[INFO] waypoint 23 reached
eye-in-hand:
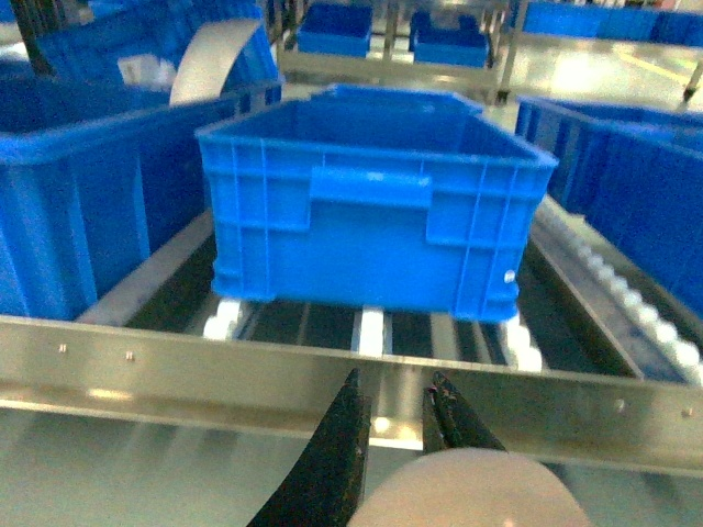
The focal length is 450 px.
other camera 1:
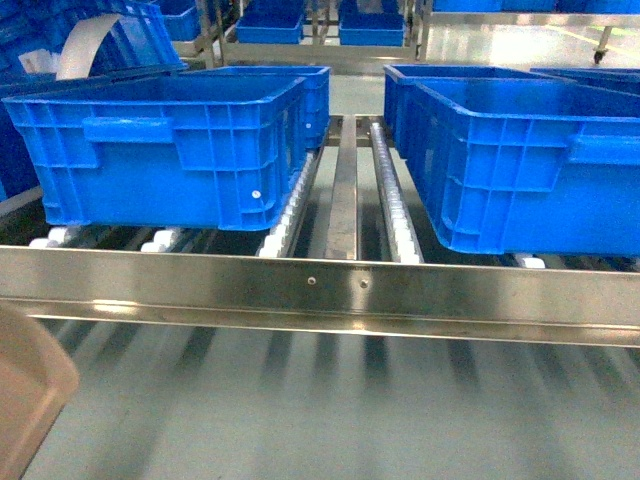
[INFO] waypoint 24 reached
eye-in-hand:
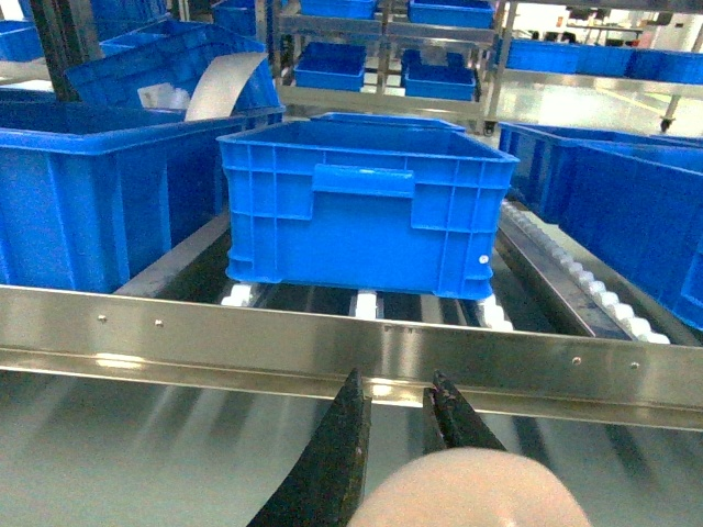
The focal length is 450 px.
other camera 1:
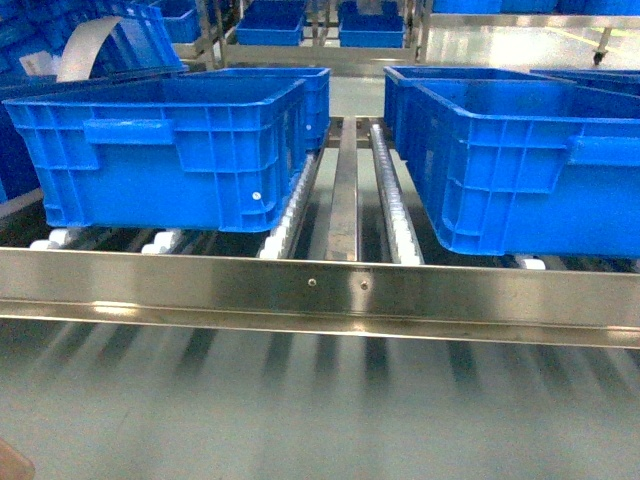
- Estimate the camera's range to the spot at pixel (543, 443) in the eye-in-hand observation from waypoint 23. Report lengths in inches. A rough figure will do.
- 15 in
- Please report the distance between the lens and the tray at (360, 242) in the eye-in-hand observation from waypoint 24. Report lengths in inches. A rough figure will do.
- 19 in
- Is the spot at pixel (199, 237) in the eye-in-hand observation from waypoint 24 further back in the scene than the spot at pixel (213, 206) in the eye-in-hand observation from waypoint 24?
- no
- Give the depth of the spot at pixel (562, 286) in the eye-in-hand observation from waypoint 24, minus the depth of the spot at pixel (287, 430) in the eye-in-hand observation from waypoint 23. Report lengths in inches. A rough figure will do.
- 6 in
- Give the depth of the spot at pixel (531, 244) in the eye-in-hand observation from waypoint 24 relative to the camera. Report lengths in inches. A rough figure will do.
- 27 in
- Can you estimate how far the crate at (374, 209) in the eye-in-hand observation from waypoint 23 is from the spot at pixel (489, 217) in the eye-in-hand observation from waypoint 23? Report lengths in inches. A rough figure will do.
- 4 in
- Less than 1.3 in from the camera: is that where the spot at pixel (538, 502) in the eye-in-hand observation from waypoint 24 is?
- no
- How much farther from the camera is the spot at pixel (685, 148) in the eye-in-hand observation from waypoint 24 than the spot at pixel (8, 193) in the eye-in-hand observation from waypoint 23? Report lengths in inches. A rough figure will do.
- 19 in
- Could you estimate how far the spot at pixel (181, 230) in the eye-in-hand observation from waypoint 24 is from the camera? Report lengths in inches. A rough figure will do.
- 23 in
